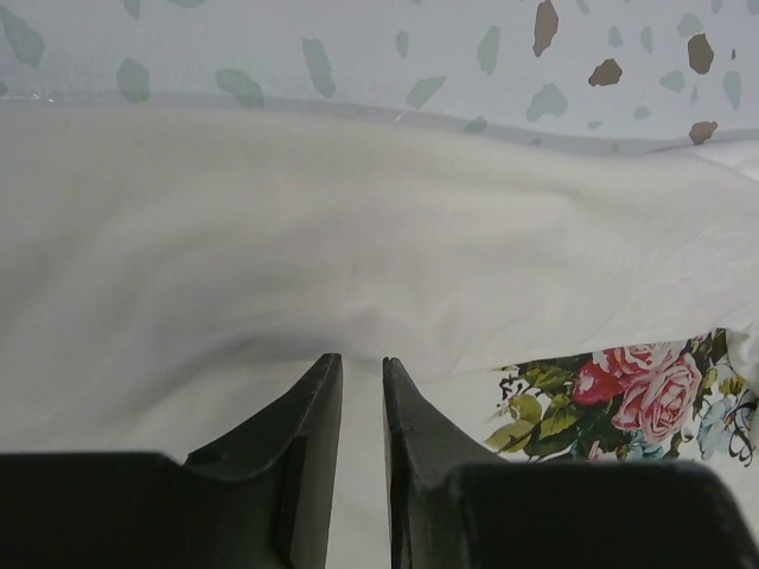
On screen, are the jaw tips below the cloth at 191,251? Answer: Yes.
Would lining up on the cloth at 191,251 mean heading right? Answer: No.
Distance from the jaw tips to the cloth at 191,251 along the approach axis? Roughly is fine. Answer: Something like 3 centimeters.
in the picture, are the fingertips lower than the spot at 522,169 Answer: Yes.
